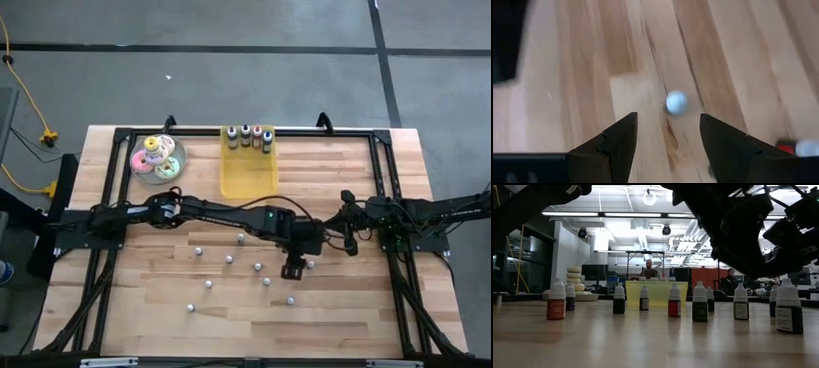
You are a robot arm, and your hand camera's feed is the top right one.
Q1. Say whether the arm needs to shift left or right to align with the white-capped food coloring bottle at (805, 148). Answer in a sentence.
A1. To line up with the white-capped food coloring bottle at (805, 148), the gripper must shift right.

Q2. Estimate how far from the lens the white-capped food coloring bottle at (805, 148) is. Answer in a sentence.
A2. From the viewpoint of this photo, the white-capped food coloring bottle at (805, 148) is 0.140 m away.

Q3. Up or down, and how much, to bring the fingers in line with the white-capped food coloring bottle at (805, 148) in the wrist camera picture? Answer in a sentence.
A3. Looking through the wrist camera, the vertical separation between the gripper's forward line and the white-capped food coloring bottle at (805, 148) is 0.037 m down.

